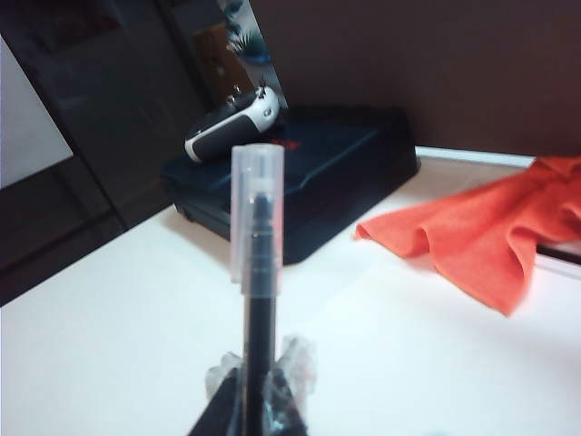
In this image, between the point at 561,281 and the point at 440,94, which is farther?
the point at 440,94

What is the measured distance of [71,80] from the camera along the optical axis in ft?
7.00

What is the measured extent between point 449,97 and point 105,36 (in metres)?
2.22

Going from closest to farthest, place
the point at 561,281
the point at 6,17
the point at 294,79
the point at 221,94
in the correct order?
1. the point at 561,281
2. the point at 294,79
3. the point at 6,17
4. the point at 221,94

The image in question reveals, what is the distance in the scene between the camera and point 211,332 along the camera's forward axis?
1.455 ft

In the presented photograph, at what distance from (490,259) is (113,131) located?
91.17 inches

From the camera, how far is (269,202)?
98 millimetres

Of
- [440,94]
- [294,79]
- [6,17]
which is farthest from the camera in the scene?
[6,17]

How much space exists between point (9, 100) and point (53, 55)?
30.7 centimetres

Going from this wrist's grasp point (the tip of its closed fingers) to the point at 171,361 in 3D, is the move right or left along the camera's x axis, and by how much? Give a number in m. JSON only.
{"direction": "left", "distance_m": 0.120}

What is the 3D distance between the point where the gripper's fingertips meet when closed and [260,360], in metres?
0.004

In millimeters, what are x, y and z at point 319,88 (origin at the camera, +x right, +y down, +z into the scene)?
(39, -216, 698)

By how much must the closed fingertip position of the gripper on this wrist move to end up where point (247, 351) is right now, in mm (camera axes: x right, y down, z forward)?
(-3, -5, 2)

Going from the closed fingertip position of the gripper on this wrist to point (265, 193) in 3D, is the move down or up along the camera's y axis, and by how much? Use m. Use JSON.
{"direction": "up", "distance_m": 0.043}

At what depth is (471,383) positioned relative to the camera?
11.62 inches

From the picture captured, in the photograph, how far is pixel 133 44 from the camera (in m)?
2.29

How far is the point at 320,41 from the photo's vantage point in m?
0.63

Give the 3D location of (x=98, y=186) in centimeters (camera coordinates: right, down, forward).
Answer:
(-109.6, -16.7, 230.5)

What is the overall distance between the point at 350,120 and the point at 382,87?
6.2 centimetres

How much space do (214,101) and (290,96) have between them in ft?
6.43

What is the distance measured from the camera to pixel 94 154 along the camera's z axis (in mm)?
2266

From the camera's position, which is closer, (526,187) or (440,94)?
(526,187)

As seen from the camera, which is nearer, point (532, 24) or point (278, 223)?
point (278, 223)

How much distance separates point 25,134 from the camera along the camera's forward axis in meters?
2.04

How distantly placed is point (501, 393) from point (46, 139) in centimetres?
235.2

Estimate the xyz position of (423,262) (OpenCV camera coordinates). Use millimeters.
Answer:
(130, 46, 422)

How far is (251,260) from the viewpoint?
0.319ft
